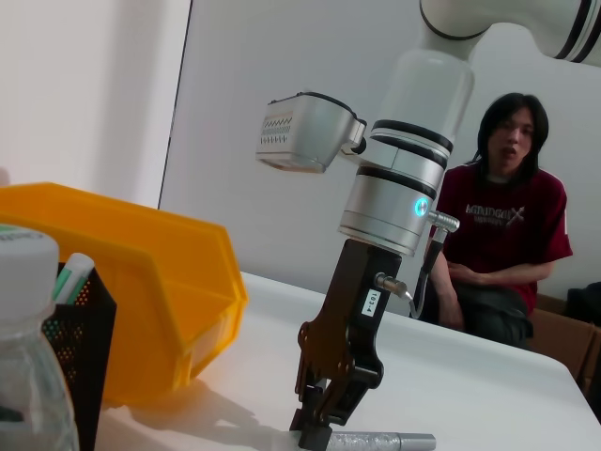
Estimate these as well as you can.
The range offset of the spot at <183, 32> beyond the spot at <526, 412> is 0.266m.
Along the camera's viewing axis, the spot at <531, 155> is 1.984m out.
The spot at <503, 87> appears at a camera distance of 2.566m.
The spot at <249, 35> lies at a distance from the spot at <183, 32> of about 0.096m.
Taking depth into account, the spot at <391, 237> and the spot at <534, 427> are 0.278m apart.
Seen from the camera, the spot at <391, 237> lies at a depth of 0.390m.
